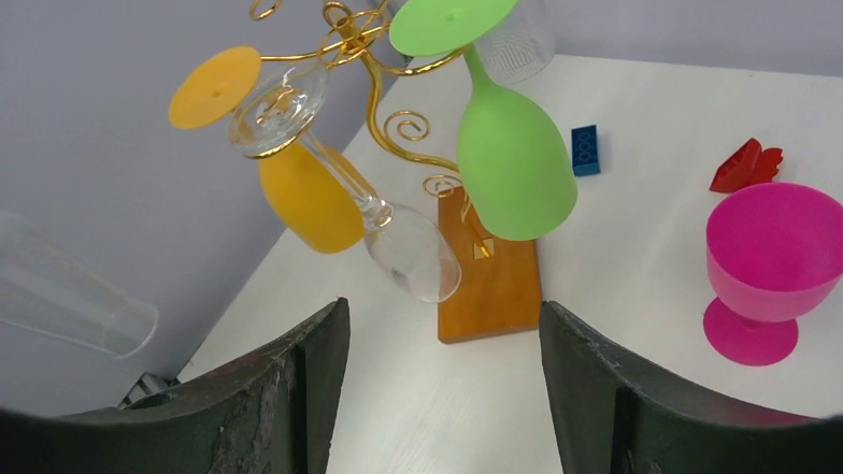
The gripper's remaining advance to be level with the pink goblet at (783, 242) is 13.6 cm.
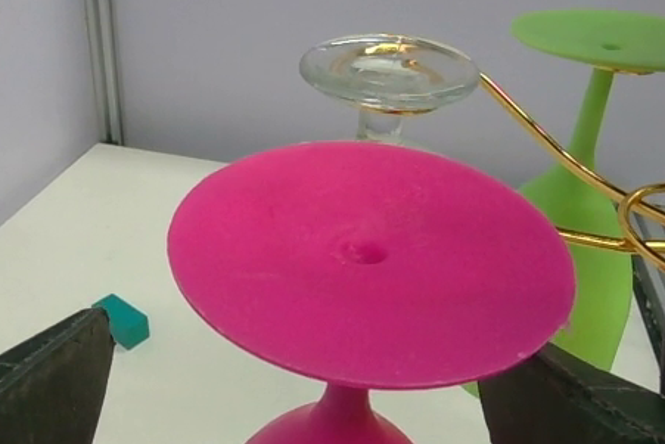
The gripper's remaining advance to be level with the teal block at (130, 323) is 23.4 cm.
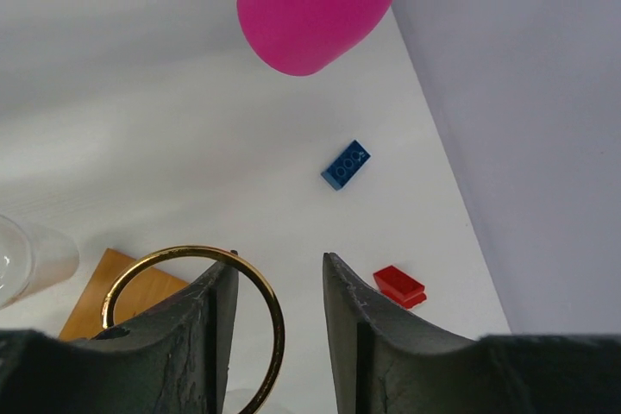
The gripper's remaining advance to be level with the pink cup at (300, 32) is 14.4 cm.
